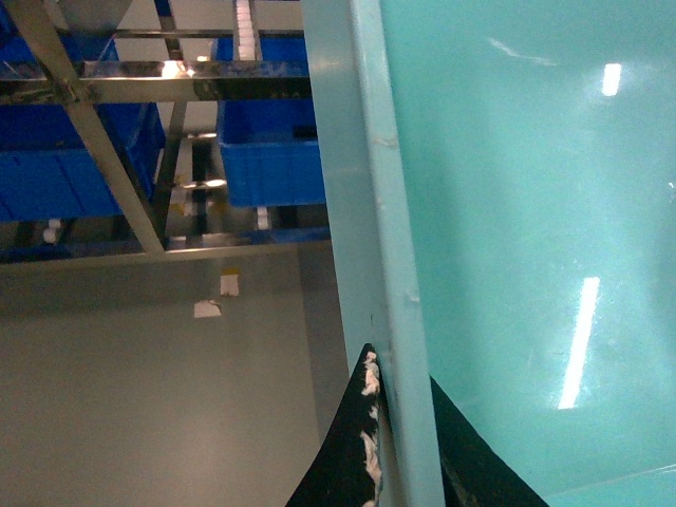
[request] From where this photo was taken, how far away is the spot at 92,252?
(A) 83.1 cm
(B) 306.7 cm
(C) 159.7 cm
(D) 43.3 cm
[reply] (A)
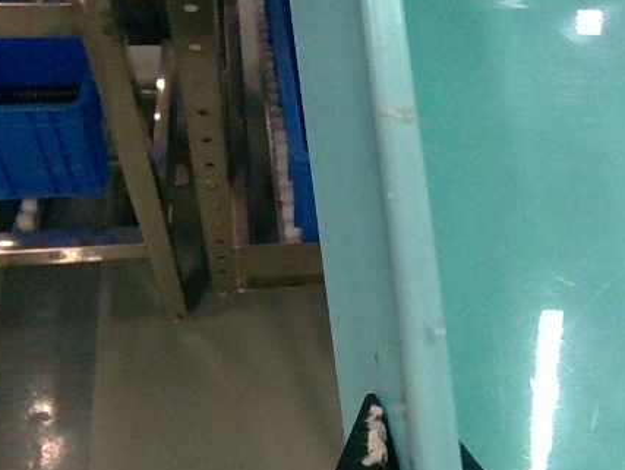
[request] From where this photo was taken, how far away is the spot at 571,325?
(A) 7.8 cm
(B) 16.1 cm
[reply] (B)
